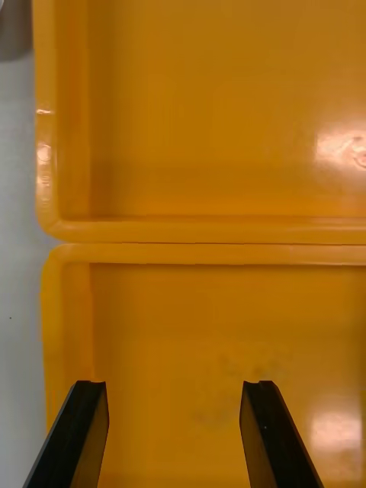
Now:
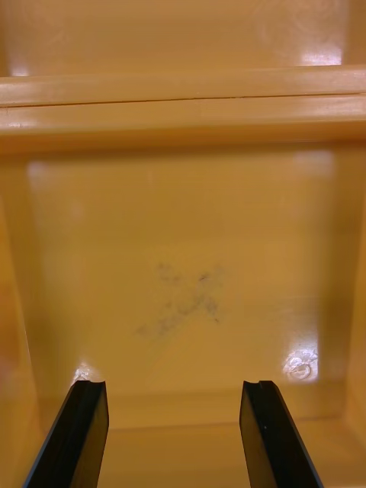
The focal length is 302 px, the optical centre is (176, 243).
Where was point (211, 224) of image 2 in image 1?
[266, 324]
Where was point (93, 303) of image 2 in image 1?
[154, 387]
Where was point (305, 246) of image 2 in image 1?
[351, 348]
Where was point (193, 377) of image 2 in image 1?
[240, 466]
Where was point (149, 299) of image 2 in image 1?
[205, 387]
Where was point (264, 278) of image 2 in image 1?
[312, 375]
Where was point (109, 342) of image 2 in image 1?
[165, 425]
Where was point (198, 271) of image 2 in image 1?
[252, 365]
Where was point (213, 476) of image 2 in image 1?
out of view
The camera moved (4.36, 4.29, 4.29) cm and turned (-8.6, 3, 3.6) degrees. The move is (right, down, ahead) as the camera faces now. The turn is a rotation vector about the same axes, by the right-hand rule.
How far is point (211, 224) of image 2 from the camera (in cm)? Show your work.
Same point in image 1: (266, 324)
Lens distortion: small
Without the rotation = (266, 324) rotated by (8.6, -3, -3.6) degrees = (250, 271)
Disparity in y = 271 − 224 = 47 px
Pixels from centre = 271 − 243 = 28 px
Depth = (focal length × move down − pixels from centre × move ahead) / disparity = (302 × 4.29 − 28 × 4.29) / 47 = (1295.58 − 120.12) / 47 = 1175.46 / 47 = 25.0 cm
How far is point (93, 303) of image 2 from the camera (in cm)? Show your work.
Same point in image 1: (154, 387)
Lens distortion: small
Without the rotation = (154, 387) rotated by (8.6, -3, -3.6) degrees = (147, 337)
Disparity in x = 147 − 93 = 54 px
Pixels from centre = 147 − 176 = -29 px
Depth = (focal length × move right − pixels from centre × move ahead) / disparity = (302 × 4.36 − (-29) × 4.29) / 54 = (1316.72 − (-124.41)) / 54 = 1441.13 / 54 = 26.7 cm
